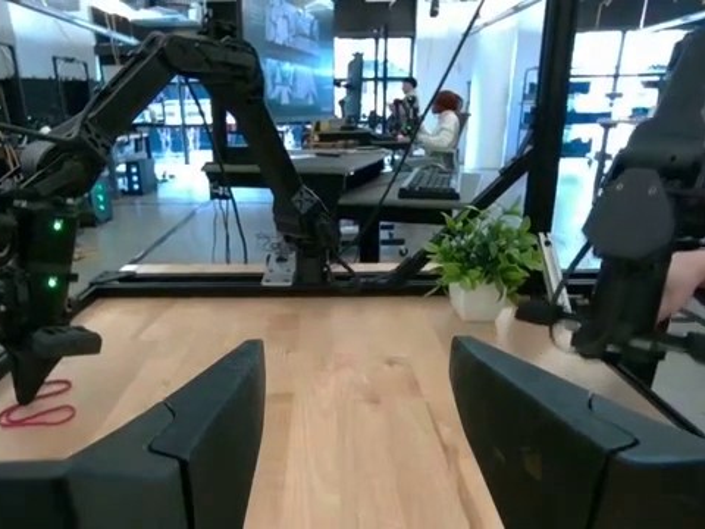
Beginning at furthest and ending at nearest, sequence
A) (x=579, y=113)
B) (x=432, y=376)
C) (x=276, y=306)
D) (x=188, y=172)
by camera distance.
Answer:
(x=188, y=172) → (x=579, y=113) → (x=276, y=306) → (x=432, y=376)

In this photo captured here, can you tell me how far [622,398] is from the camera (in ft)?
1.710

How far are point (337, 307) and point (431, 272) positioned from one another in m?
0.191

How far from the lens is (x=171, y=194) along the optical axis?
5.104 meters

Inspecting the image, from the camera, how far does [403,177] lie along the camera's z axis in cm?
148.6

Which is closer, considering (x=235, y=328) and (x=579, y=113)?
(x=235, y=328)

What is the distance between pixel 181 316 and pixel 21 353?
26.4 centimetres

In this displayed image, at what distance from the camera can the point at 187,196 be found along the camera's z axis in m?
5.058

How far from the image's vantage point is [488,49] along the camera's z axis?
4.476 metres

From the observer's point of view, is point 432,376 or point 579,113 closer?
point 432,376

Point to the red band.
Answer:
(35, 415)

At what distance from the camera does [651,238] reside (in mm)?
388

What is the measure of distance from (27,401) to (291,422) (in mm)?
285

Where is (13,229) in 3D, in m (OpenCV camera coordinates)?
(-0.324, -0.033, 0.426)

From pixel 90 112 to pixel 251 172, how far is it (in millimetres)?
791

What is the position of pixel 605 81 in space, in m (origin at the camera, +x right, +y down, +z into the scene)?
(2.263, -1.643, 4.471)

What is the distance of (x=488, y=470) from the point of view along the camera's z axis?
91 mm

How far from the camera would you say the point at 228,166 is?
1.303m
